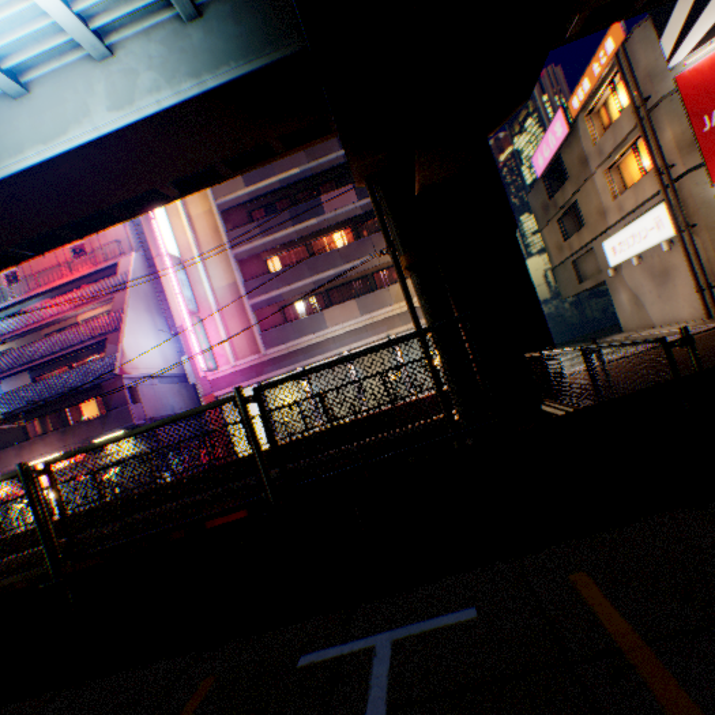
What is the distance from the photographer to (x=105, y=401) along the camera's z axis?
28007 millimetres

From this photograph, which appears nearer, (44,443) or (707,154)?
(707,154)

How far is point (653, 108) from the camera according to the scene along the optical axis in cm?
1726

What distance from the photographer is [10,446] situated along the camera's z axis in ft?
89.9

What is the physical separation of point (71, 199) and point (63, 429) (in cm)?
2212

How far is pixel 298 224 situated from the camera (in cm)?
2590

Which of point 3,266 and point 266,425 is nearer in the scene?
point 266,425

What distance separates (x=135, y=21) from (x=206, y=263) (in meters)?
19.4

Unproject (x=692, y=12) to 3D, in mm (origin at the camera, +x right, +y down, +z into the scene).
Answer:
(11987, -12299, 15598)

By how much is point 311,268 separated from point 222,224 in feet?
19.7

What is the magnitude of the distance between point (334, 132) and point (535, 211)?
24.4 meters

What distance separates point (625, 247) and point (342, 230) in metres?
15.6

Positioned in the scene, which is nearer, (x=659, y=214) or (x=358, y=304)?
(x=659, y=214)

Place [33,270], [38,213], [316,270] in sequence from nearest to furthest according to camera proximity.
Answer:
[38,213]
[316,270]
[33,270]

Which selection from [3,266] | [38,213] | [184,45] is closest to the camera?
[184,45]

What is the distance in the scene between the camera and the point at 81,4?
7.48 metres

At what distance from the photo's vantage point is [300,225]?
25.9 metres

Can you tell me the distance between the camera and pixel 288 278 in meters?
25.9

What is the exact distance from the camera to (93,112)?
8.28m

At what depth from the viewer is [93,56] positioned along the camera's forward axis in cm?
809

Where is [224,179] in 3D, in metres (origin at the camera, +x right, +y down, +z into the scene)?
(-4.04, -5.41, 13.62)

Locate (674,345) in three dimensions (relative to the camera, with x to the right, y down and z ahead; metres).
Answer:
(3.65, -0.14, 4.88)

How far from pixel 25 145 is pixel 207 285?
59.7 ft
